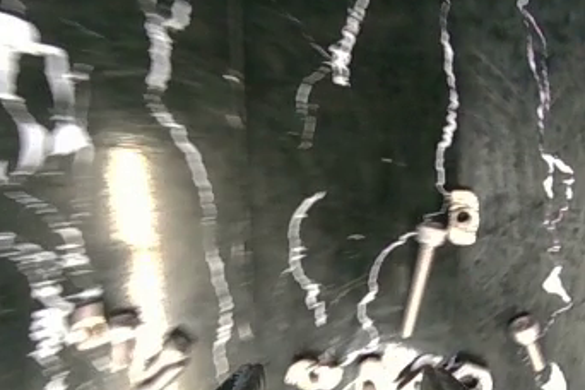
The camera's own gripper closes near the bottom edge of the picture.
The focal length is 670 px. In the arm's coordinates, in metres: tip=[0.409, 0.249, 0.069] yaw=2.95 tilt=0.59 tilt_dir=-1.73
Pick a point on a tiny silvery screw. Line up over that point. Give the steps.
Tiny silvery screw: pixel (431, 236)
Where the gripper would land: (348, 308)
Error right in the image ≈ 0.024 m
Error up in the image ≈ 0.023 m
Image right, in the arm's axes = (cos(yaw), sin(yaw)) = (cos(2.95), sin(2.95)) = (-0.982, 0.190)
Image up, in the arm's axes = (-sin(yaw), cos(yaw)) = (-0.190, -0.982)
Move = error right * image right + error up * image up = 0.024 * (-0.982, 0.190) + 0.023 * (-0.190, -0.982) = (-0.028, -0.018) m
Goal = tip + move = (0.409, 0.249) + (-0.028, -0.018) = (0.381, 0.231) m
Length of the move = sqrt((-0.028)^2 + (-0.018)^2) = 0.033 m
Lined up before moving (within 0.02 m)? 0.033 >= 0.02, so no
